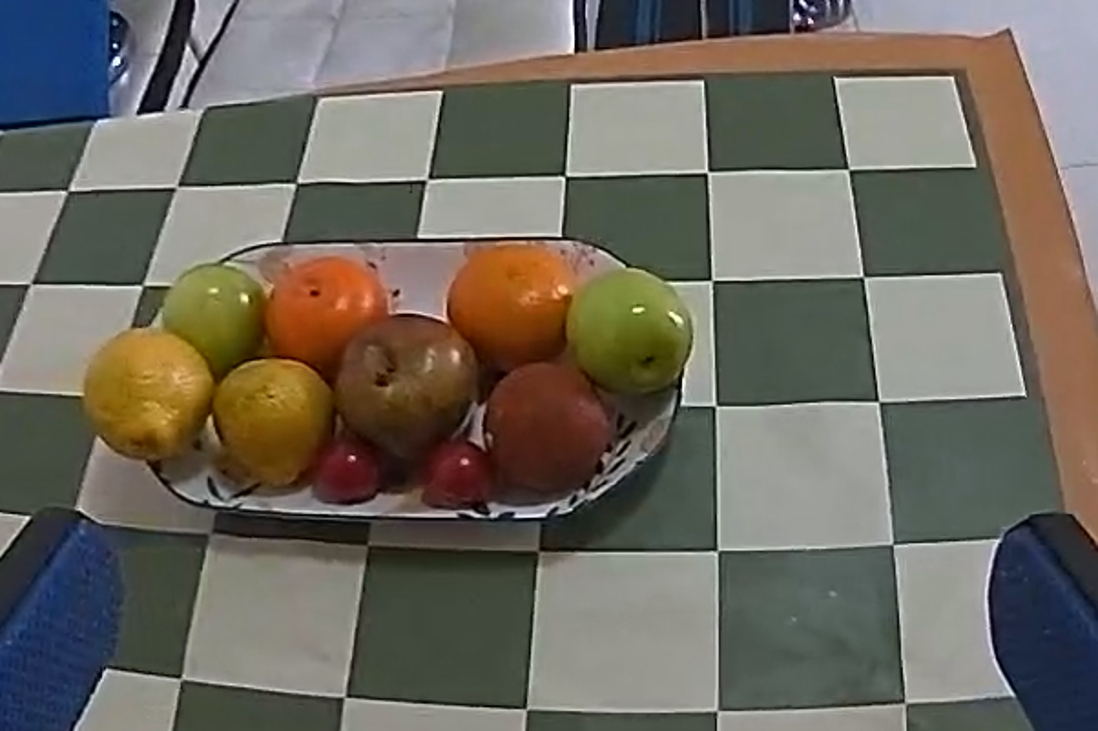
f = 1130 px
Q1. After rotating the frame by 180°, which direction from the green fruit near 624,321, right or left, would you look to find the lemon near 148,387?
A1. Right

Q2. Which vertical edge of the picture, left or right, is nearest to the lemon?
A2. Left

